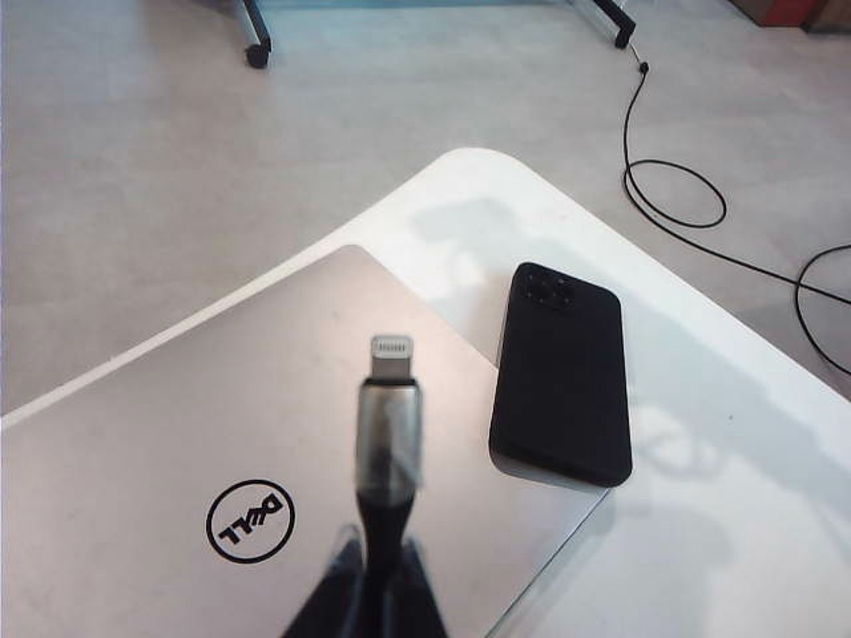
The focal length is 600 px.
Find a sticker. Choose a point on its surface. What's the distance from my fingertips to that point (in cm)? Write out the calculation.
Where the fingertips would meet: pixel (377, 562), depth: about 9.5 cm
Sticker: pixel (253, 515), depth: about 29.0 cm
Ahead = object depth - fingertip depth = 29.0 - 9.5 = 19.5 cm
Right of the fingertips: about -7.9 cm
Down from the fingertips: about 5.5 cm
Straight-line distance = sqrt(ahead^2 + right^2 + down^2) = sqrt(19.5^2 + (-7.9)^2 + 5.5^2) = 21.7 cm
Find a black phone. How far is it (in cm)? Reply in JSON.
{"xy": [560, 419], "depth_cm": 34.4}
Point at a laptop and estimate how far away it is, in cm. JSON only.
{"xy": [178, 495], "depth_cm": 29.0}
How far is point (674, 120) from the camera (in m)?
1.916
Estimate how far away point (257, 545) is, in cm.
28.2
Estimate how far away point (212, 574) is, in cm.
27.1
